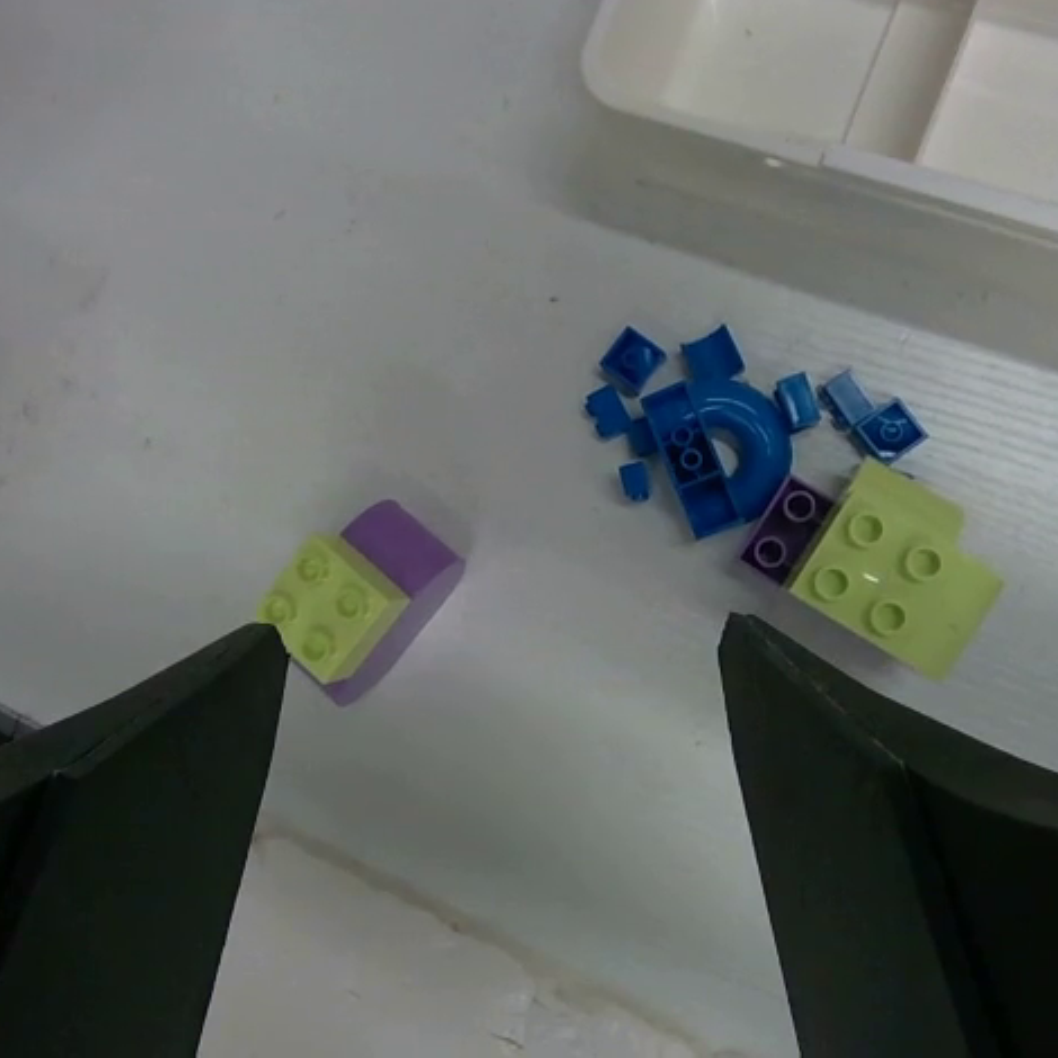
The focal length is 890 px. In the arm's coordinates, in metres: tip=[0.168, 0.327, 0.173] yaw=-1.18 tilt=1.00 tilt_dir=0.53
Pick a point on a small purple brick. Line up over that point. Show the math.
Small purple brick: at (786, 532)
Where the gripper would land: (616, 629)
Gap right in the image: about 0.054 m
Gap up in the image: about 0.029 m
Image right, in the arm's axes = (cos(yaw), sin(yaw)) = (cos(-1.18), sin(-1.18)) = (0.381, -0.925)
Image up, in the arm's axes = (-sin(yaw), cos(yaw)) = (0.925, 0.381)
Move = gap right * image right + gap up * image up = 0.054 * (0.381, -0.925) + 0.029 * (0.925, 0.381) = (0.047, -0.039) m
New position = tip + move = (0.168, 0.327) + (0.047, -0.039) = (0.215, 0.288) m
Distance to move = sqrt(0.047^2 + (-0.039)^2) = 0.061 m
Lined up before moving (within 0.02 m)? 0.061 >= 0.02, so no
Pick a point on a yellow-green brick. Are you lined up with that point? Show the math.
Yellow-green brick: at (897, 568)
Where the gripper would land: (616, 629)
Gap right in the image: about 0.078 m
Gap up in the image: about 0.014 m
Image right, in the arm's axes = (cos(yaw), sin(yaw)) = (cos(-1.18), sin(-1.18)) = (0.381, -0.925)
Image up, in the arm's axes = (-sin(yaw), cos(yaw)) = (0.925, 0.381)
Move = gap right * image right + gap up * image up = 0.078 * (0.381, -0.925) + 0.014 * (0.925, 0.381) = (0.043, -0.067) m
New position = tip + move = (0.168, 0.327) + (0.043, -0.067) = (0.211, 0.260) m
Distance to move = sqrt(0.043^2 + (-0.067)^2) = 0.080 m
Lined up (within 0.02 m)? 0.080 >= 0.02, so no
